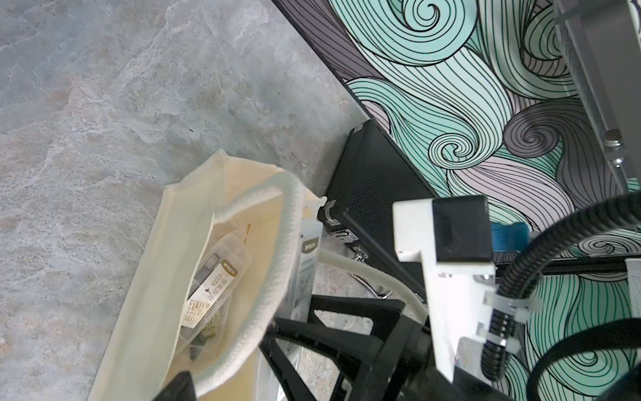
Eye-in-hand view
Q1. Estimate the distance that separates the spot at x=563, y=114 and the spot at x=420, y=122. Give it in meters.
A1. 0.260

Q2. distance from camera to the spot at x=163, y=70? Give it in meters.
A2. 0.396

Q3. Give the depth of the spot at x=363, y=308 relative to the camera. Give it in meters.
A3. 0.222

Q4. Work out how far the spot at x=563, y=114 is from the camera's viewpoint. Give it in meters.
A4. 0.615

